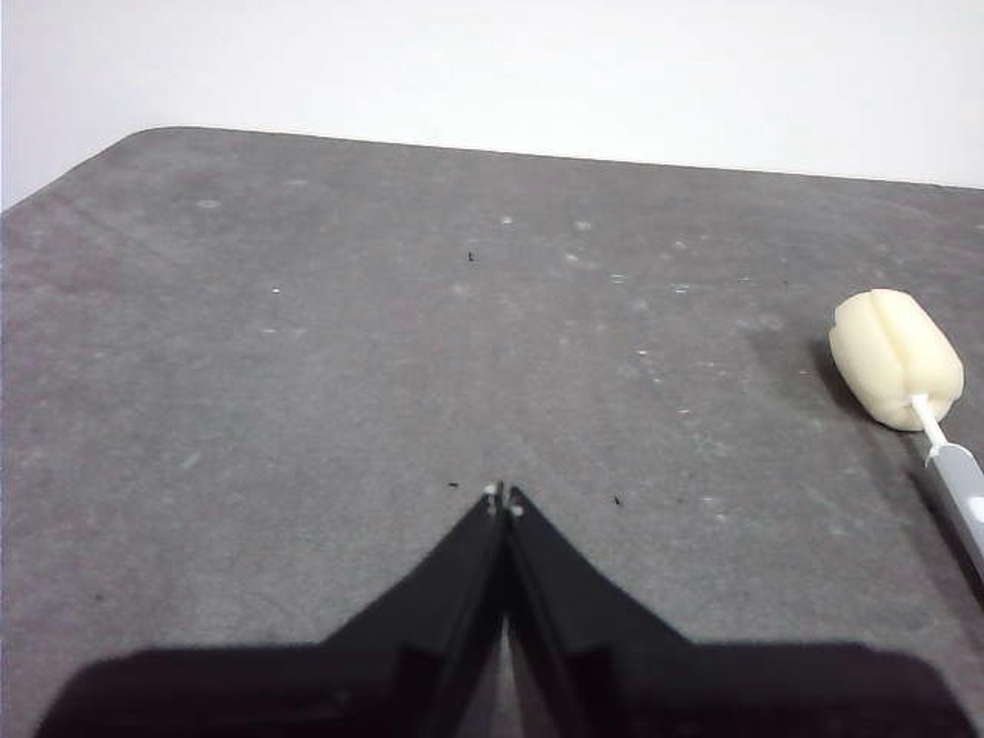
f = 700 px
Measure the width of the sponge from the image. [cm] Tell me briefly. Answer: Close to 5 centimetres.
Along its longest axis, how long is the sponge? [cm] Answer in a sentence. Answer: That's around 8 centimetres.
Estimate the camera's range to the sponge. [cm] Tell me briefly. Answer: 36 centimetres, roughly.
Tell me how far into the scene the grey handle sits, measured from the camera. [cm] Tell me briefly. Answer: Looks like 31 centimetres.
